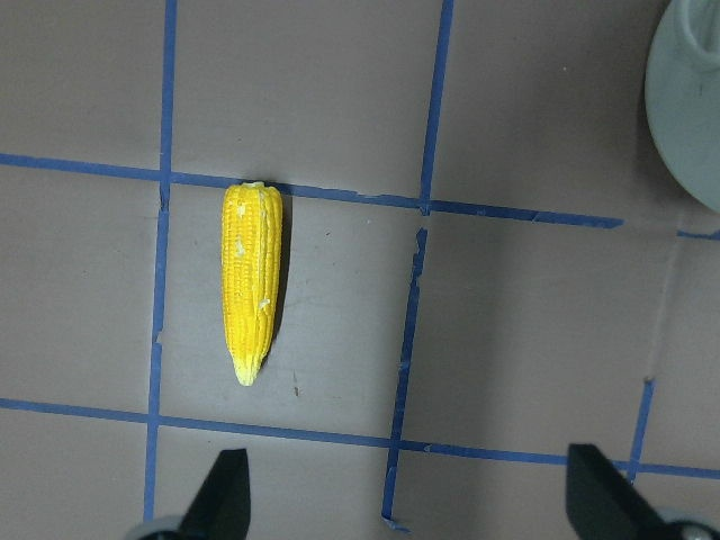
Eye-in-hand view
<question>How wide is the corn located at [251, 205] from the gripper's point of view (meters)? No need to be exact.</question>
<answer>Somewhere near 0.05 m.</answer>
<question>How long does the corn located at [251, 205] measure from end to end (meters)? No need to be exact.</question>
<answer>Probably 0.19 m.</answer>
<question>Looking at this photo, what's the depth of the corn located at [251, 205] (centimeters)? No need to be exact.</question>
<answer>I'd estimate 44 cm.</answer>
